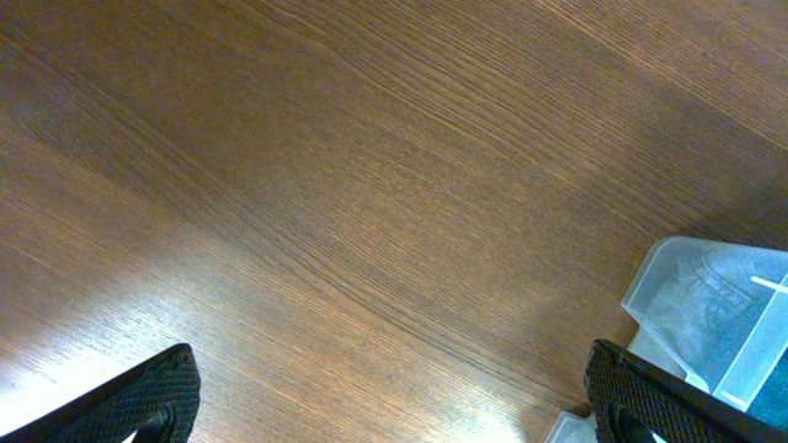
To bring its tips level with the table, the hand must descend 23.0 cm.
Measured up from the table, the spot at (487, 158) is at 0.0 cm.
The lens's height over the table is 31.8 cm.
